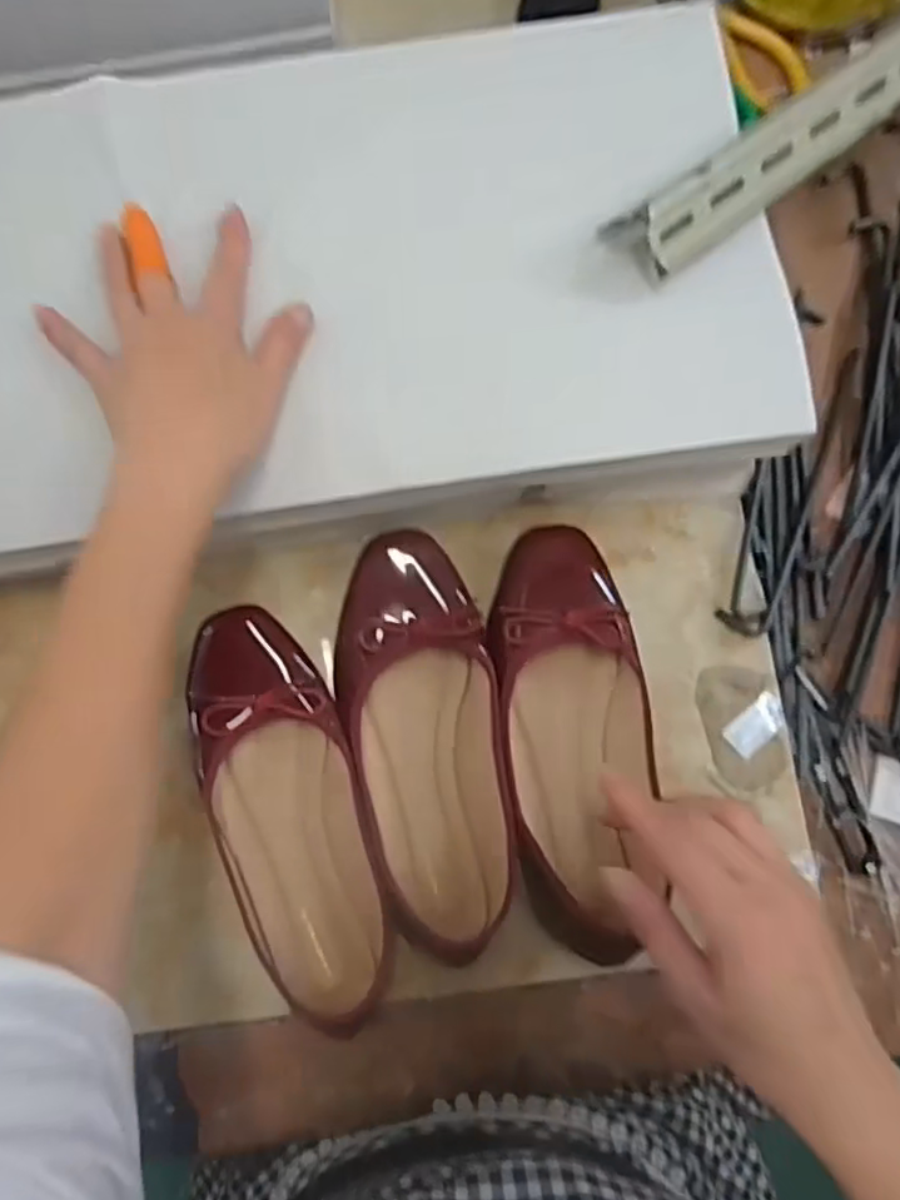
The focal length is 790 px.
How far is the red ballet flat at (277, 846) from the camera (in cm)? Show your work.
Edges: (233, 607), (339, 1034)
Real size ~ 24.9 cm
Size in the image = sqrt((339 - 233)**2 + (1034 - 607)**2) = 440 px
Depth = focal length * real size / size in the image = 790 * 24.9 / 440 = 44.7 cm
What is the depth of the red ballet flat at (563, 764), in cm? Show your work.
Edges: (549, 523), (613, 967)
Real size ~ 25.4 cm
Size in the image = sqrt((613 - 549)**2 + (967 - 523)**2) = 449 px
Depth = focal length * real size / size in the image = 790 * 25.4 / 449 = 44.7 cm
